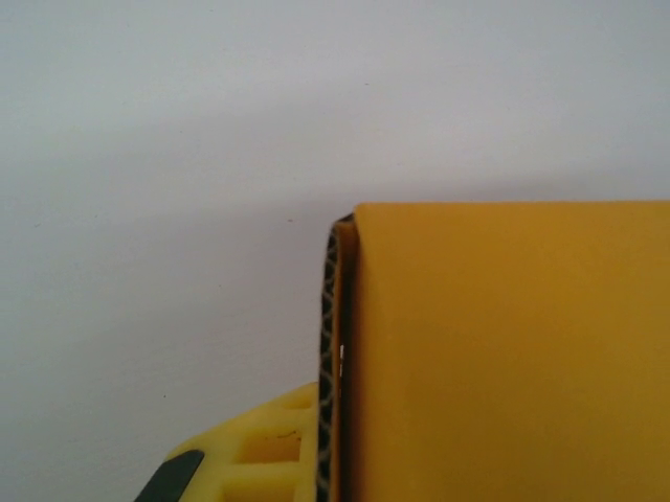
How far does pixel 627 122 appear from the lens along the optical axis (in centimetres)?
23.6

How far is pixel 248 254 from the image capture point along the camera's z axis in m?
0.160

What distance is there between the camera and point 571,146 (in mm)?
219

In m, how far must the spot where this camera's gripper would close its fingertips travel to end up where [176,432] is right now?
0.063

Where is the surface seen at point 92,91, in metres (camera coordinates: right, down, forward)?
(-0.112, -0.075, 0.191)

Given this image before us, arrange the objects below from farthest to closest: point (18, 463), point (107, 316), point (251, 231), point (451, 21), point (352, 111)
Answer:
point (451, 21), point (352, 111), point (251, 231), point (107, 316), point (18, 463)

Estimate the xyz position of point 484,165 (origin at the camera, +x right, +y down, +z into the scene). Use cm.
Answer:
(7.5, -4.2, 20.2)

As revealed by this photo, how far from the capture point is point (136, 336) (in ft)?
0.454

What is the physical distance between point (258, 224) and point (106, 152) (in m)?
0.074

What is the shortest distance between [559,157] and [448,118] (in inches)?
2.41

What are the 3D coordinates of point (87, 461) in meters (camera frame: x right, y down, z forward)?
(-0.071, 0.062, 0.119)

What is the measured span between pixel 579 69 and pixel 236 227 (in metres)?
0.240

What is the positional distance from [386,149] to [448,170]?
0.103 ft

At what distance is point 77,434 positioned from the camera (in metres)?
0.122

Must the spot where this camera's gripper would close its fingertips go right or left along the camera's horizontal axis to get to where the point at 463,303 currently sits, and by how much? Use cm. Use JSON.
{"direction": "right", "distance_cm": 2.2}

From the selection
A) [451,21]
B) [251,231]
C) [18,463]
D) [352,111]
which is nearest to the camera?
[18,463]

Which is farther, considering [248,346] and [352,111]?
[352,111]

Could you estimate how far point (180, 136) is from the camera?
0.185 m

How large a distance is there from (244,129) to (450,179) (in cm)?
10.0

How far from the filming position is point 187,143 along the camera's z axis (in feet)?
0.601

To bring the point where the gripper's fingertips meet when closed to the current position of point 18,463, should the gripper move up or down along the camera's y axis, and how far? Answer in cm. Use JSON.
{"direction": "down", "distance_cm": 2.6}

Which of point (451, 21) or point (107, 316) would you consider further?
point (451, 21)

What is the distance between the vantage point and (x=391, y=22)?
0.254 meters

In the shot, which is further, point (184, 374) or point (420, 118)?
point (420, 118)

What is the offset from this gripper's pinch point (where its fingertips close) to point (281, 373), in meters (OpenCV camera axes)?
(-0.019, 0.007, 0.046)

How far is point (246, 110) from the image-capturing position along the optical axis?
19.9 cm

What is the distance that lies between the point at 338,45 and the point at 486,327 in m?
0.211
